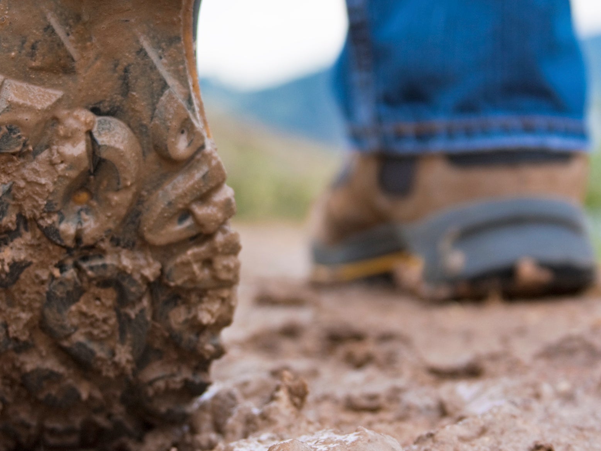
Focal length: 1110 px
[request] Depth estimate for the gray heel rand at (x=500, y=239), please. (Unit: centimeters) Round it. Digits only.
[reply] 70
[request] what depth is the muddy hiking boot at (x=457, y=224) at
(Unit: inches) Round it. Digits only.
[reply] 28
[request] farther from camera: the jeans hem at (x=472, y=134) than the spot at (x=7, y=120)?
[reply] Yes.
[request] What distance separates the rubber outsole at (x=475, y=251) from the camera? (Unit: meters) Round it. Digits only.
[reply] 0.70
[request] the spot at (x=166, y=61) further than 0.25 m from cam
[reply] Yes.
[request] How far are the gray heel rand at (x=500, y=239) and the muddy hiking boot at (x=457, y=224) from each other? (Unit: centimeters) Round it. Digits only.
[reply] 3
